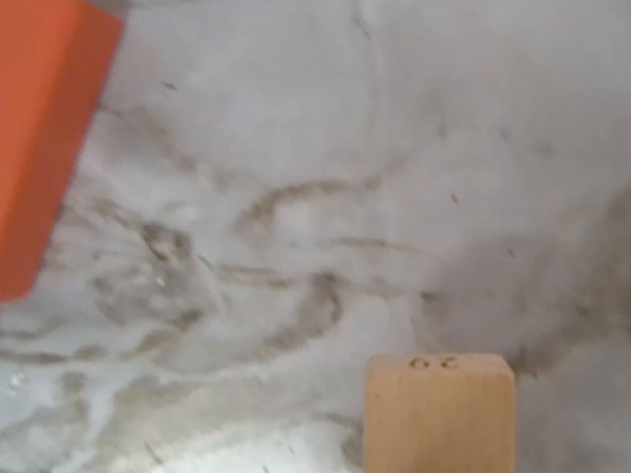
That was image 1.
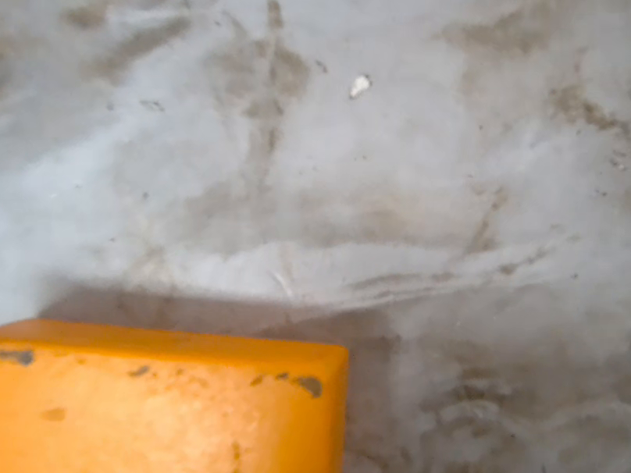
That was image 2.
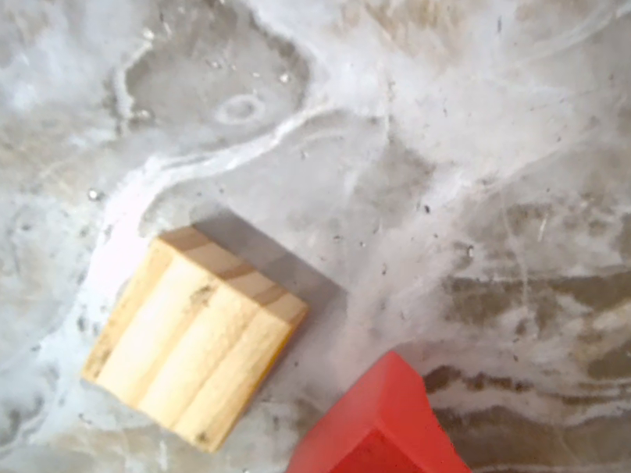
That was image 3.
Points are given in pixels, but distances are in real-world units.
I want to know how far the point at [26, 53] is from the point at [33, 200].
27 mm
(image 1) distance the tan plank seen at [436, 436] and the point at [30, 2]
103 mm
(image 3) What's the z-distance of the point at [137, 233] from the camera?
120 mm
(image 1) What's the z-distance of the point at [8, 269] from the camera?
123 mm
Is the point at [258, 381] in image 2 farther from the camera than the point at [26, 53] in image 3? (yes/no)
no
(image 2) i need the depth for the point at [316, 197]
97 mm
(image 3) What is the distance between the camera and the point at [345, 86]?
107 mm
